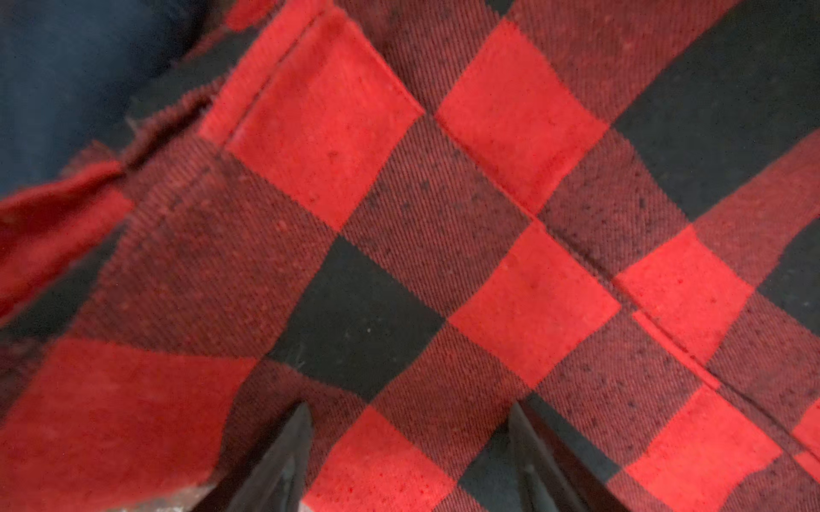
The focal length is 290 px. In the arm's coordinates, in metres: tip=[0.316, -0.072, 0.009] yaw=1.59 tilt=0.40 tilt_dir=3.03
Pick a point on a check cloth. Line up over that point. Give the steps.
Check cloth: pixel (532, 306)
Going straight down, the gripper lands at: (406, 421)
Gap right in the picture ≈ 0.037 m
Gap up in the picture ≈ 0.037 m
Picture right, in the arm's axes = (cos(yaw), sin(yaw)) = (cos(1.59), sin(1.59)) = (-0.019, 1.000)
Picture up, in the arm's axes = (-sin(yaw), cos(yaw)) = (-1.000, -0.019)
Move = gap right * picture right + gap up * picture up = 0.037 * (-0.019, 1.000) + 0.037 * (-1.000, -0.019) = (-0.038, 0.036) m
Target = tip + move = (0.316, -0.072) + (-0.038, 0.036) = (0.278, -0.036) m
Distance to move = sqrt((-0.038)^2 + 0.036^2) = 0.052 m
Lined up before moving (within 0.02 m)? 0.052 >= 0.02, so no
